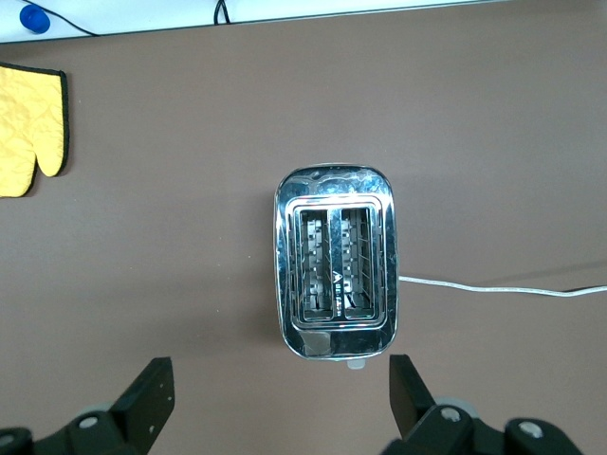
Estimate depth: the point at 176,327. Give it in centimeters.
Around 64.0 cm
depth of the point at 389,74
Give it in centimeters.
Around 62.7 cm
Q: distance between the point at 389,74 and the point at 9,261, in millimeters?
Around 738 mm
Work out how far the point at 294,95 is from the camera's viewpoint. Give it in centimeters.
Around 63.0 cm
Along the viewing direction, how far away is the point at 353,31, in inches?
Around 24.7 in
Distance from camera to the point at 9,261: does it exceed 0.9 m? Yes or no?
No
